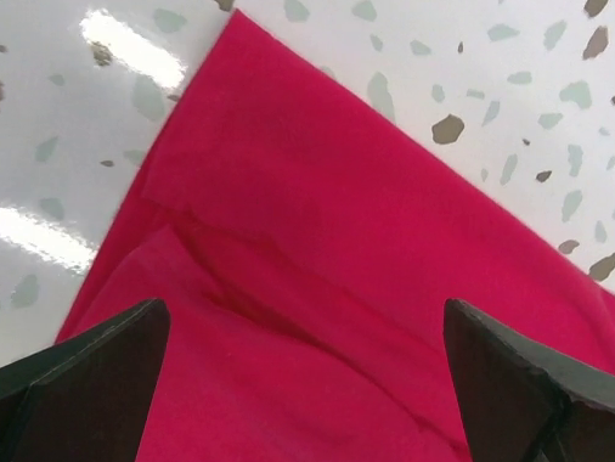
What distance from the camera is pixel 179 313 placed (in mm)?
234

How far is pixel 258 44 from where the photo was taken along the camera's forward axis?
0.218m

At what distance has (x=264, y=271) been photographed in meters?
0.239

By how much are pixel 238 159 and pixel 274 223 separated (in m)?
0.035

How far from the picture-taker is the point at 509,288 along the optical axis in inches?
10.52

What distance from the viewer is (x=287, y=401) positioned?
0.256 m

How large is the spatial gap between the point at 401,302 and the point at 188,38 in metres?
0.168

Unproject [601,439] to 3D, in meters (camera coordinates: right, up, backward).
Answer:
(0.041, -0.029, -0.063)

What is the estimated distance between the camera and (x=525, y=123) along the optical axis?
255mm

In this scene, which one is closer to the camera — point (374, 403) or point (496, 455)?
point (496, 455)

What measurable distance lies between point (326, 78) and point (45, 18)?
122mm

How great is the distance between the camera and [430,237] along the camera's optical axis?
25.3cm

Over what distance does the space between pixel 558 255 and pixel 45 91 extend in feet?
0.915

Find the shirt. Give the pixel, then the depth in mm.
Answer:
(334, 276), 246 mm

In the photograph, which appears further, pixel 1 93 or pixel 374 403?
pixel 374 403

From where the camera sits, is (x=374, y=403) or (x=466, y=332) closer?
(x=466, y=332)

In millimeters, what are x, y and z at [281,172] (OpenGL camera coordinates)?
(-12, 29, -231)

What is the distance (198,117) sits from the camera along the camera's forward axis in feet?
0.719
